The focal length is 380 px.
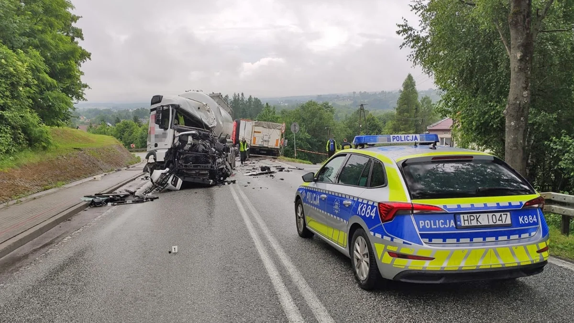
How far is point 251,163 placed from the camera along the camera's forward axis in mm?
27484

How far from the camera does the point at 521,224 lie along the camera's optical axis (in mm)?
3650

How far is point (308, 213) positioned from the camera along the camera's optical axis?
19.9 feet

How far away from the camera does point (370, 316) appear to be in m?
3.50

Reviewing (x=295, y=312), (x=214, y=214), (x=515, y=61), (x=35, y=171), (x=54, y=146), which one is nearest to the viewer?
(x=295, y=312)

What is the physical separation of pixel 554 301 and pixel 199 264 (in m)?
4.03

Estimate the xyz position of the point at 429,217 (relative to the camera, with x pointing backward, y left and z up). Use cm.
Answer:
(-354, -131, -52)

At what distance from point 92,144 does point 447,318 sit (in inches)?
1030

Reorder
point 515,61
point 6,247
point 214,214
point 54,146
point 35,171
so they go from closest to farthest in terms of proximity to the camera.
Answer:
point 6,247 < point 515,61 < point 214,214 < point 35,171 < point 54,146

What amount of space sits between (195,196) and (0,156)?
6.25 m

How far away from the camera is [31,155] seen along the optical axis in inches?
557

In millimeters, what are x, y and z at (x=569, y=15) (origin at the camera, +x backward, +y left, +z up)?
(-10375, -7625, 3951)

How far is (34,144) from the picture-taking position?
14.9 meters

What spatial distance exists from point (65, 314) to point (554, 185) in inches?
536

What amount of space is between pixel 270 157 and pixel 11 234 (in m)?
27.3

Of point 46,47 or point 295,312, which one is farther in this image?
point 46,47

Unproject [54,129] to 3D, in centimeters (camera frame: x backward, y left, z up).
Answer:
(-2481, 1499, 207)

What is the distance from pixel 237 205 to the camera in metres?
10.2

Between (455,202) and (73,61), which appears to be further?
(73,61)

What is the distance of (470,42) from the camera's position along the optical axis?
1154 cm

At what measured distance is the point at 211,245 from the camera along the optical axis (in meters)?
6.16

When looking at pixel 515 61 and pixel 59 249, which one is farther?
pixel 515 61

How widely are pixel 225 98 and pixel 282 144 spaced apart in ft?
42.0
